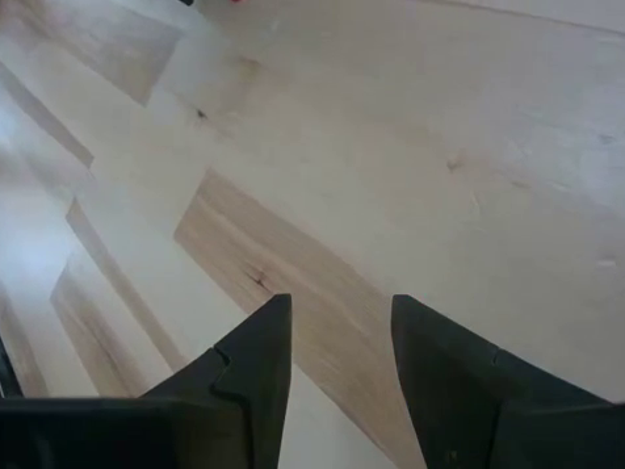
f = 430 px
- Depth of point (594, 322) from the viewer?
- Point (594, 322) sits about 10.6 cm away.
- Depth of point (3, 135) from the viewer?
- Point (3, 135) sits about 35.4 cm away.
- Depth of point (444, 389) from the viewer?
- Point (444, 389) sits about 7.5 cm away.
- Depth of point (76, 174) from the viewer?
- Point (76, 174) sits about 26.6 cm away.
